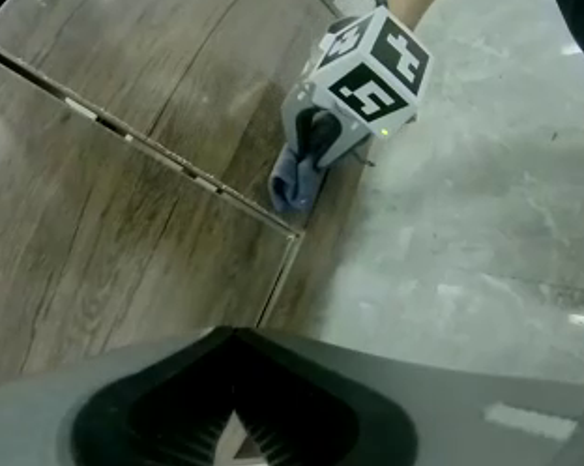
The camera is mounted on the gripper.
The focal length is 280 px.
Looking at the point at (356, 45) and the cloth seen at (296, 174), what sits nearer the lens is the point at (356, 45).
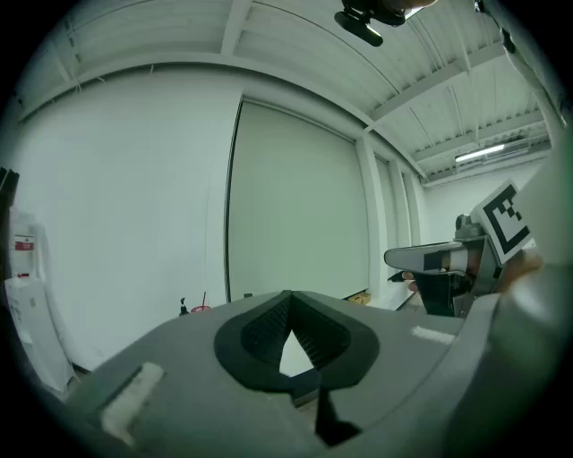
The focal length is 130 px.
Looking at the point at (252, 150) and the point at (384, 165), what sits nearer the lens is the point at (252, 150).
